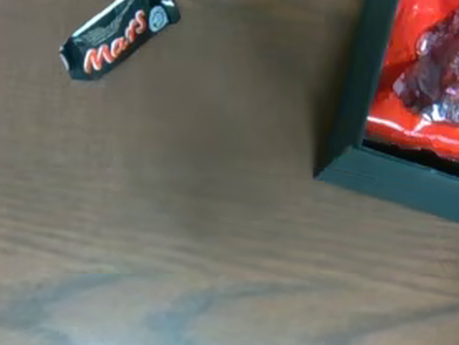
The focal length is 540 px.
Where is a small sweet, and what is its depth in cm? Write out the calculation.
Location: (121, 29)
Opposite edges: (105, 10), (134, 50)
Apparent size = sqrt((134 - 105)^2 + (50 - 10)^2) = 49 px
Real size: about 3.3 cm
Depth = focal length * real size / apparent size = 540 * 3.3 / 49 = 36.4 cm
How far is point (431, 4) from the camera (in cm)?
33.6
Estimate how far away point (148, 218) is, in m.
0.351
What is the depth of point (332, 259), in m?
0.357
